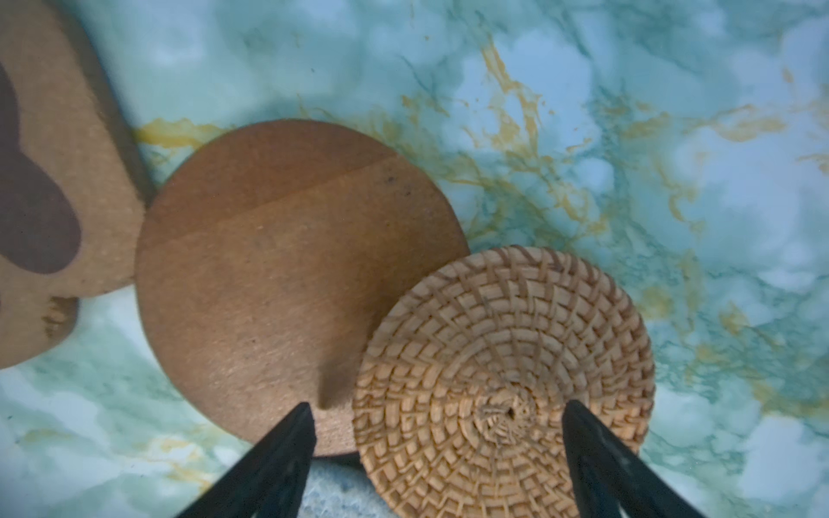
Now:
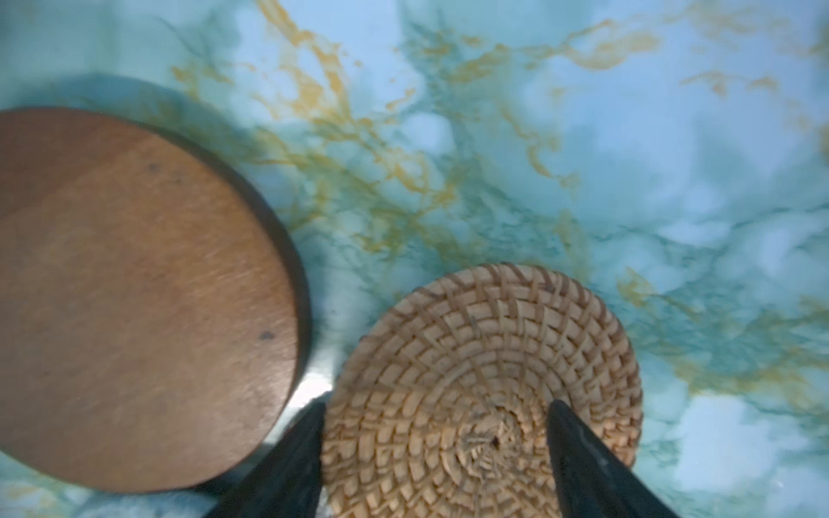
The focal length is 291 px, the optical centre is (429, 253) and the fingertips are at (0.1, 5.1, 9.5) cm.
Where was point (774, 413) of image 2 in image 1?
[825, 436]
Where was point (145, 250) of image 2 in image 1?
[367, 246]
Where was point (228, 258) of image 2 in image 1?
[432, 260]
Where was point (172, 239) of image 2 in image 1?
[390, 240]
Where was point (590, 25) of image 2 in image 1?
[735, 106]
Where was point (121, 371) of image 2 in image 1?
[315, 347]
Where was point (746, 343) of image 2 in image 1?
[812, 375]
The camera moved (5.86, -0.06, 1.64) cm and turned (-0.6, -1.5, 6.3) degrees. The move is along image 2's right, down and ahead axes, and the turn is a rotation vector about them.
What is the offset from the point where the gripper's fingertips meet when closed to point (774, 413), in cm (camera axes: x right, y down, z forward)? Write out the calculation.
In image 1: (825, 436)
Lens distortion: small
Without the rotation = (825, 436) rotated by (0.6, 1.5, -6.3) degrees = (864, 392)
Disparity in x = 864 - 774 = 90 px
Pixels from centre = 864 - 429 = 435 px
Depth = (focal length * move right - pixels from centre * move ahead) / disparity = (291 * 5.86 - 435 * 1.64) / 90 = (1705.26 - 713.4) / 90 = 991.86 / 90 = 11.0 cm
Right of the camera ≈ 13.1 cm
Down from the camera ≈ 5.7 cm
Offset = (right, down, depth) - fingertips = (13.1, 5.7, 11.0) - (0.1, 5.1, 9.5) = (13.0, 0.6, 1.5) cm
Is that point where the fingertips would close? no
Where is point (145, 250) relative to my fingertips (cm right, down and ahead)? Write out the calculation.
In image 1: (367, 246)
Lens distortion: small
Without the rotation = (367, 246) rotated by (0.6, 1.5, -6.3) degrees = (374, 249)
Disparity in x = 374 - 145 = 229 px
Pixels from centre = 374 - 429 = -55 px
Depth = (focal length * move right - pixels from centre * move ahead) / disparity = (291 * 5.86 - (-55) * 1.64) / 229 = (1705.26 - (-90.2)) / 229 = 1795.46 / 229 = 7.8 cm
Right of the camera = (x - centre x) * depth / focal length = (145 - 429) * 7.8 / 291 = -7.6 cm
Down from the camera = (y - centre y) * depth / focal length = (250 - 253) * 7.8 / 291 = -0.1 cm
Offset = (right, down, depth) - fingertips = (-7.6, -0.1, 7.8) - (0.1, 5.1, 9.5) = (-7.7, -5.2, -1.7) cm
Is that point where the fingertips would close? no
